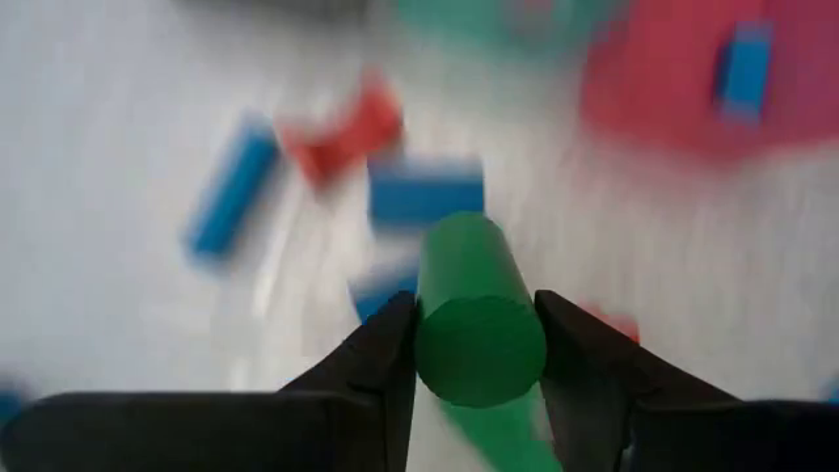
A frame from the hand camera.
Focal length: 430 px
the depth at the thin blue block @ column 254, row 157? [centimetres] Number only. 22.8
Give an estimate of the overall length of the thin blue block @ column 254, row 157. [centimetres] Number only. 8.3
